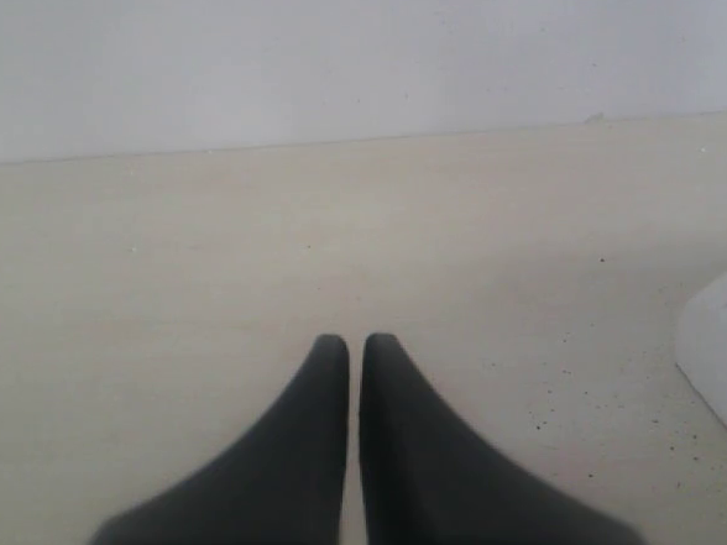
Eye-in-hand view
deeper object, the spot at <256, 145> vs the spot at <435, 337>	The spot at <256, 145>
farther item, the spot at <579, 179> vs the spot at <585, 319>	The spot at <579, 179>
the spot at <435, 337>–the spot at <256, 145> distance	374 millimeters
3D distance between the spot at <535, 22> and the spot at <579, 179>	181 millimeters
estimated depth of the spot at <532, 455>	337 millimeters
